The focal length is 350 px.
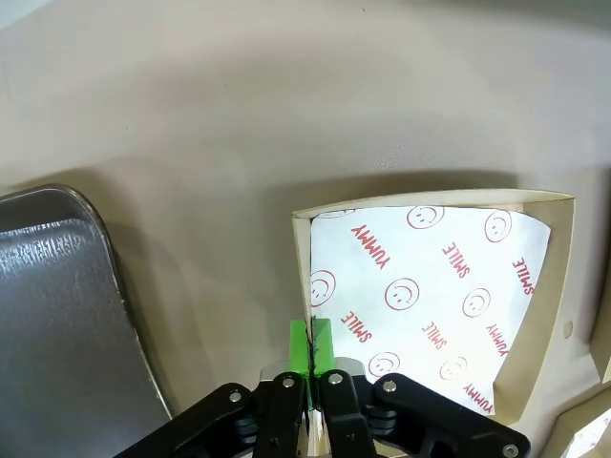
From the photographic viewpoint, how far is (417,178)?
152 mm

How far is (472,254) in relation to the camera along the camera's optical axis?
0.155m

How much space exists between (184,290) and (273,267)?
0.047 m

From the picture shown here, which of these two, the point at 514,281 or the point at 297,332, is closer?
the point at 297,332

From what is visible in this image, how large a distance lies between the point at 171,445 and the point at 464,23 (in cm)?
19.9

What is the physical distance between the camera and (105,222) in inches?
6.04

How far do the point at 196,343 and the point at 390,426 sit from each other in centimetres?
11.8

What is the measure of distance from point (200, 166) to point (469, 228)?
0.419ft

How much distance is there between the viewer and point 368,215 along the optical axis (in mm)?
148

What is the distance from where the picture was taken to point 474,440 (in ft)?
0.225

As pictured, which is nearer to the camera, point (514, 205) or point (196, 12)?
point (196, 12)

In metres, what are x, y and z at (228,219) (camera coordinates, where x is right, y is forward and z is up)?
(-0.035, 0.155, 0.006)

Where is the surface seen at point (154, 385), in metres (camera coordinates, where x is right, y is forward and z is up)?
(-0.088, 0.176, -0.089)

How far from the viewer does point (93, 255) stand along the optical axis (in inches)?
6.16

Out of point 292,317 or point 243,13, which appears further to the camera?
point 292,317

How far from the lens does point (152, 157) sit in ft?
0.479

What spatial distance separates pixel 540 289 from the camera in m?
0.157
